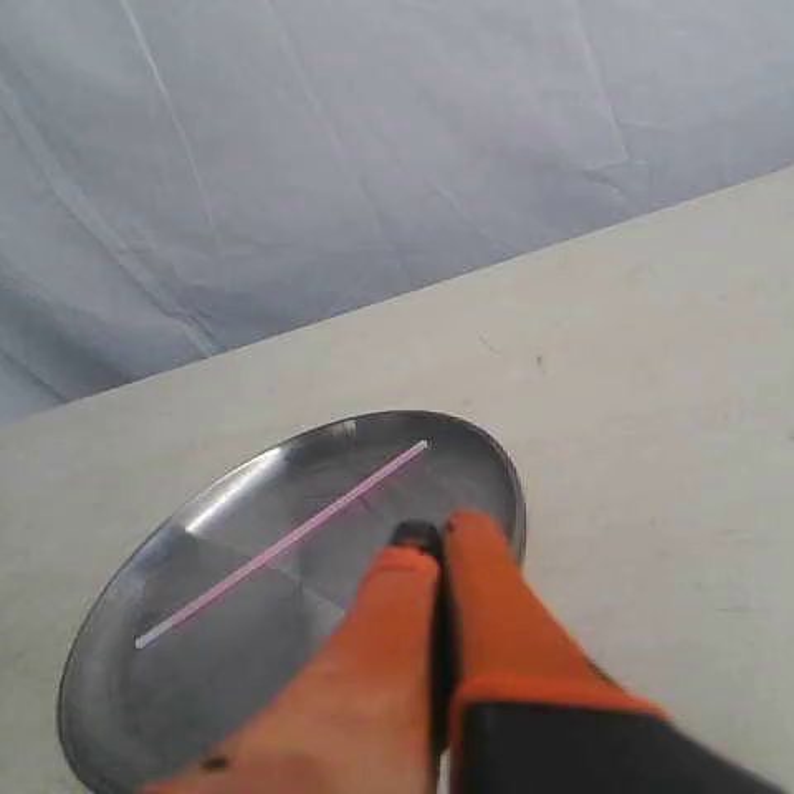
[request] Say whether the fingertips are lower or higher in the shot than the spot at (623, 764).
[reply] Higher.
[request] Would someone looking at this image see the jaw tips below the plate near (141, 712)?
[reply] No.
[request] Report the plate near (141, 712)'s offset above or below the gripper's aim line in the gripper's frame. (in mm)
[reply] 228 millimetres down.
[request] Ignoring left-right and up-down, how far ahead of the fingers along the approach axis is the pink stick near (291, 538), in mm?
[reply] ~307 millimetres.
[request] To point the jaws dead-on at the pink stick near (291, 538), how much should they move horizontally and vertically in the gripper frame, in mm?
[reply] 81 millimetres to the left; 186 millimetres down.
